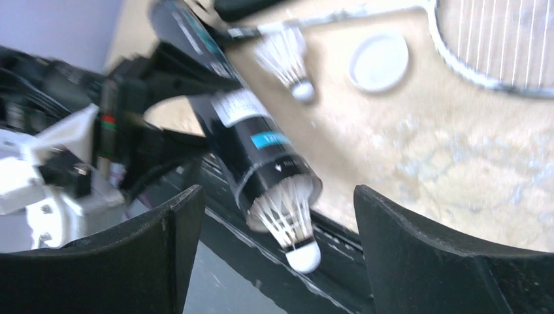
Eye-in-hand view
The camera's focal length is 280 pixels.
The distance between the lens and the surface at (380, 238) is 11.0 cm.
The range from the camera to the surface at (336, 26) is 34.7 cm.
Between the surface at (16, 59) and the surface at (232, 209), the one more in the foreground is the surface at (16, 59).
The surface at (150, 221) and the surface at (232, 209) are 31.7 cm apart.
